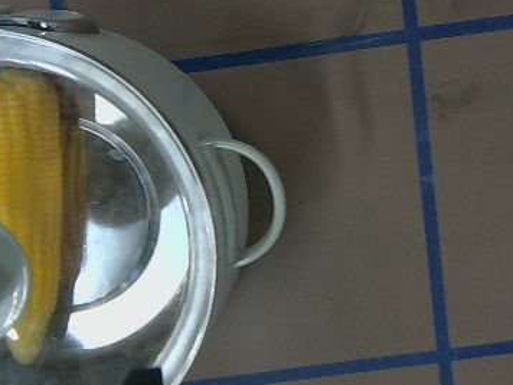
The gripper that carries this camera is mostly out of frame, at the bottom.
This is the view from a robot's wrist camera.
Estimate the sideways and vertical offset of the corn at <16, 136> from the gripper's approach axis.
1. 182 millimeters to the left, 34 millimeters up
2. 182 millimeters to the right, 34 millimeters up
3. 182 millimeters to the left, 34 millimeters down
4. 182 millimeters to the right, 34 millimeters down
1
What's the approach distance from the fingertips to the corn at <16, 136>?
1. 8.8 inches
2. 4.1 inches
1
